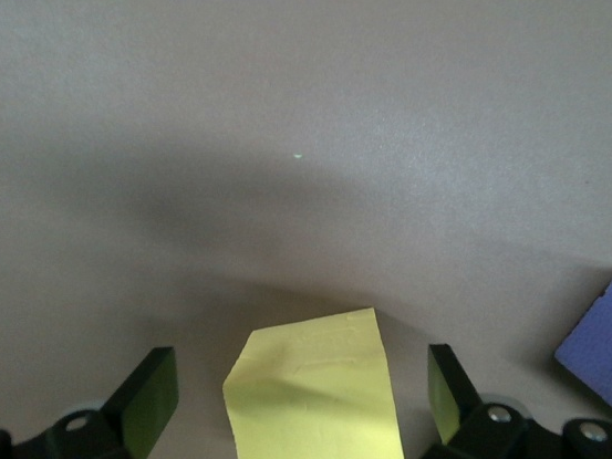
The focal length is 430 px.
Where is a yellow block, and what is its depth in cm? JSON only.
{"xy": [308, 392], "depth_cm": 14.8}
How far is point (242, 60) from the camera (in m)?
0.209
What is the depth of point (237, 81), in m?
0.209
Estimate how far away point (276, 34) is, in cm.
20.8
